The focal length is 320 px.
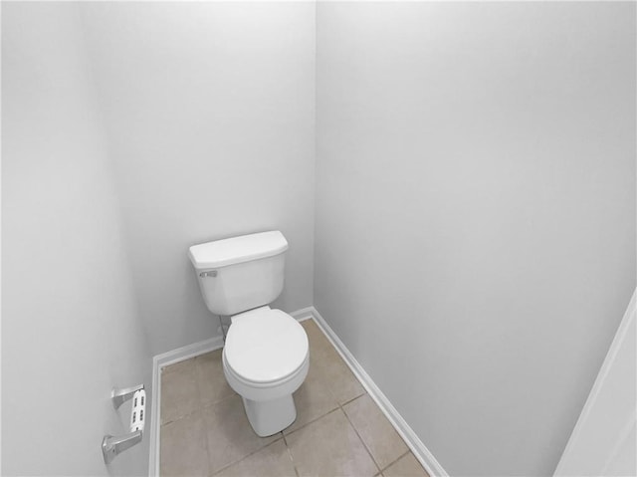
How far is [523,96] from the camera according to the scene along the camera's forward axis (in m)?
0.72

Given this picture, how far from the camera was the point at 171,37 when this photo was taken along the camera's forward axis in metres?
1.18

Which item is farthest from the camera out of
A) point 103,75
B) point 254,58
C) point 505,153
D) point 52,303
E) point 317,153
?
point 317,153

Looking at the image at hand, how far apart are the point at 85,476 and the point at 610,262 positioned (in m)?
1.11

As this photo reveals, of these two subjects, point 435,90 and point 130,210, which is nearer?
point 435,90

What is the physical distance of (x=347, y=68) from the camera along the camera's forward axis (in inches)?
49.3

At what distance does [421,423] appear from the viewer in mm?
1298

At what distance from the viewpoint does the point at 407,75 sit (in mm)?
1005

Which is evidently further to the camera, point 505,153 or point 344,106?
point 344,106

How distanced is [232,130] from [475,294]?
45.9 inches

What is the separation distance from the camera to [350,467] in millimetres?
1301

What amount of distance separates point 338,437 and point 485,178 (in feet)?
4.07

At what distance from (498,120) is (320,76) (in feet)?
2.96

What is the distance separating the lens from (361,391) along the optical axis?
161 centimetres

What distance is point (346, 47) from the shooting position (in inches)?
48.7

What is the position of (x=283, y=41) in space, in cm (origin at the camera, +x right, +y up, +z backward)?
(-15, 84, -135)

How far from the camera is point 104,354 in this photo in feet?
2.67

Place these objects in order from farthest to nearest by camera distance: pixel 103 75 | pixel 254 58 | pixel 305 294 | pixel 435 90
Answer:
pixel 305 294, pixel 254 58, pixel 103 75, pixel 435 90

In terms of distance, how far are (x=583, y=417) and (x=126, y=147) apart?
1614 mm

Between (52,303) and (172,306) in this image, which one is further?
(172,306)

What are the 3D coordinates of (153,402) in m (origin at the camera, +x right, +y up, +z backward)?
(-0.76, -0.76, -1.46)

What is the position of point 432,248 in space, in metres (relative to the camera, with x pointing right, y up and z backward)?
(0.38, -0.03, -1.05)

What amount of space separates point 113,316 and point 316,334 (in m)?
1.23
